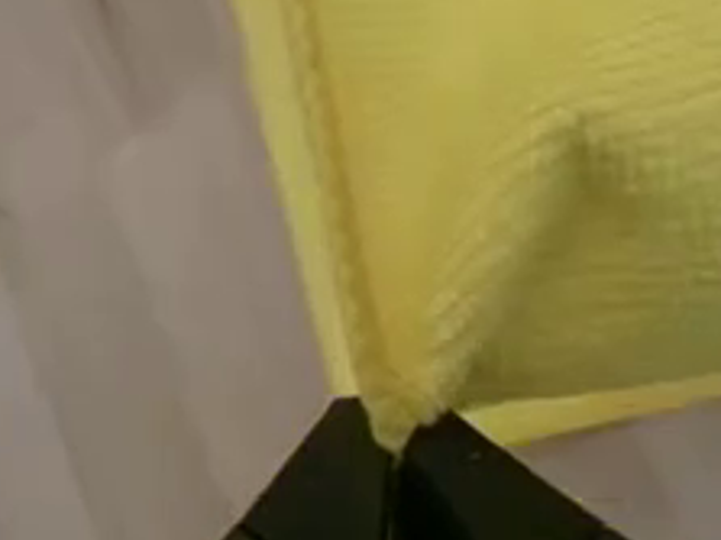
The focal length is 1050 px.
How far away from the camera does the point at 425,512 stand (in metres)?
0.08

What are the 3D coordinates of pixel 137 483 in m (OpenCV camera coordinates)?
(-0.054, 0.051, 0.247)

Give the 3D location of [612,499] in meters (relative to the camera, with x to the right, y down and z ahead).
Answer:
(0.042, 0.039, 0.182)

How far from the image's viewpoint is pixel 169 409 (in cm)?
23.9

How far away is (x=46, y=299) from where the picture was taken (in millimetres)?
260

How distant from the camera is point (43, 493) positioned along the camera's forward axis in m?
0.27

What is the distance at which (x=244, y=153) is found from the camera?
220mm

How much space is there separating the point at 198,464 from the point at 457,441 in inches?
6.04

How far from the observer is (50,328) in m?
0.26

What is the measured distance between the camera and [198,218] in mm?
230

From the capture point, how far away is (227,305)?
0.745 feet

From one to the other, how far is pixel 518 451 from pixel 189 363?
0.08 m

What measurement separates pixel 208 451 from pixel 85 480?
44 millimetres

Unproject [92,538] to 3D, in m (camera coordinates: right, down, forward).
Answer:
(-0.068, 0.068, 0.258)

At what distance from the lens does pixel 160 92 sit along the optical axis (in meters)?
0.23
